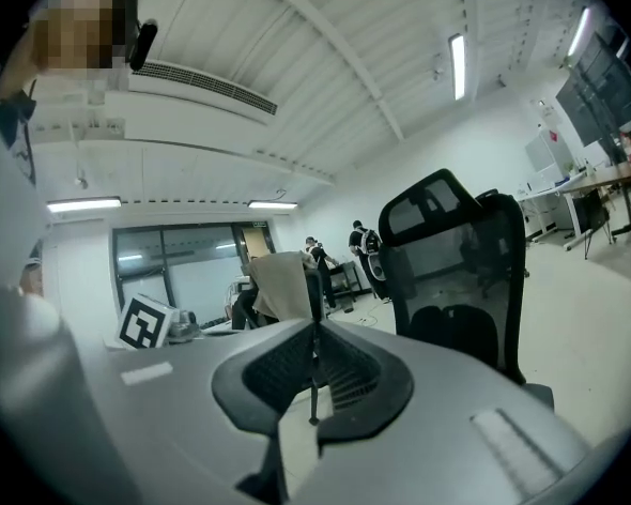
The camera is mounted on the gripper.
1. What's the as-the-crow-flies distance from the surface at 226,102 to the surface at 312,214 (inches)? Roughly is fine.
Approx. 133 inches.
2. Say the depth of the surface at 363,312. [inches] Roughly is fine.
Approx. 101 inches.
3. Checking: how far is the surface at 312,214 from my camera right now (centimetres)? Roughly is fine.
Approx. 427 centimetres.
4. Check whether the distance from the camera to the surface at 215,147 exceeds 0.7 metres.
Yes.
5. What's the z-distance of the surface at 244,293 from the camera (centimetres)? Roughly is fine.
Approx. 84 centimetres.
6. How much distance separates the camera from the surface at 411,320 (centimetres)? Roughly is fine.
Approx. 53 centimetres.
